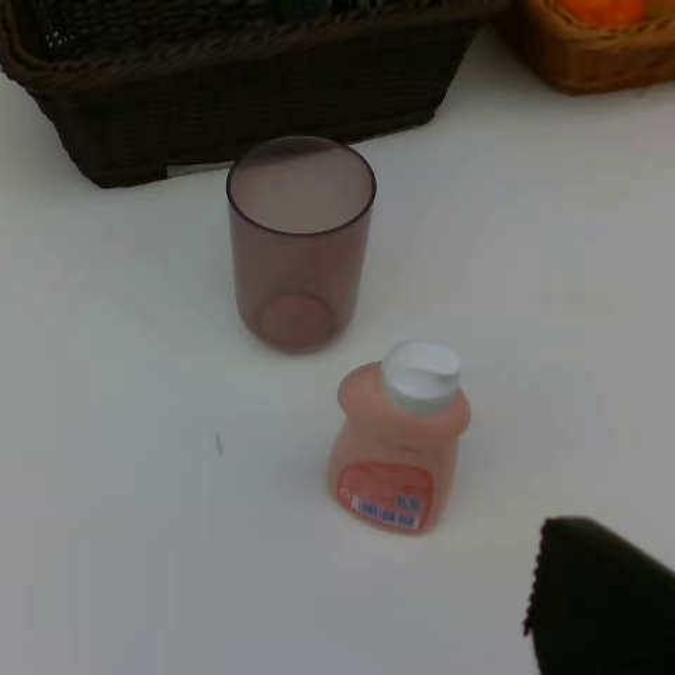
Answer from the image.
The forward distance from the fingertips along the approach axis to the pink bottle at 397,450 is 7.5 inches.
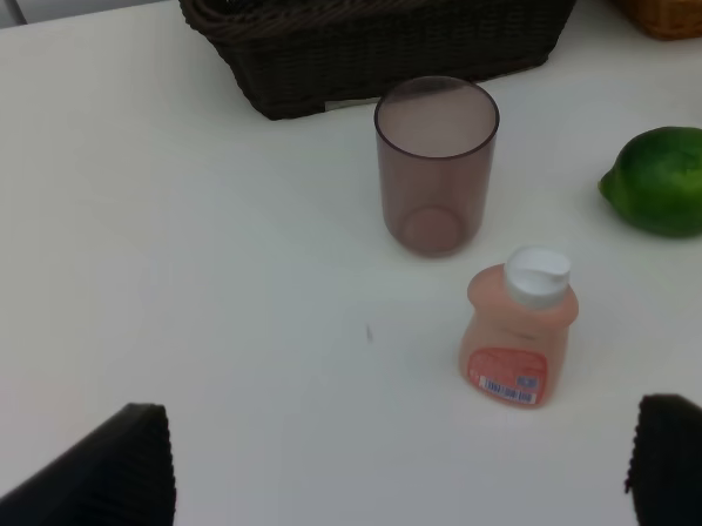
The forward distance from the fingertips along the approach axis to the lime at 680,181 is 11.8 inches.
